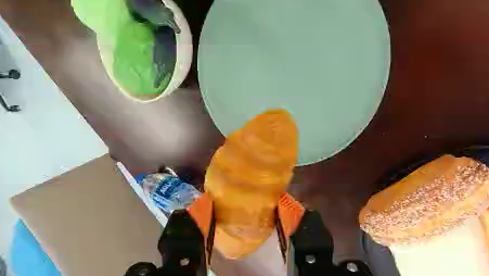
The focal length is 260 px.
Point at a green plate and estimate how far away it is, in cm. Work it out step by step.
Position in the image: (295, 39)
Opposite edges: (207, 17), (383, 88)
Size in the image = √((383 − 207)² + (88 − 17)²) = 190 px
Actual size ≈ 24.6 cm
Depth = focal length × actual size ÷ size in the image = 260 × 24.6 ÷ 190 = 33.7 cm
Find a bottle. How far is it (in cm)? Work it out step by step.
Position in the image: (172, 195)
Opposite edges: (154, 200), (177, 177)
Size in the image = √((177 − 154)² + (200 − 177)²) = 33 px
Actual size ≈ 5.6 cm
Depth = focal length × actual size ÷ size in the image = 260 × 5.6 ÷ 33 = 44.1 cm
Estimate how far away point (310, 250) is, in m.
0.13
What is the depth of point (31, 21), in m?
0.56
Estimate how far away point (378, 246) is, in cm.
35.1
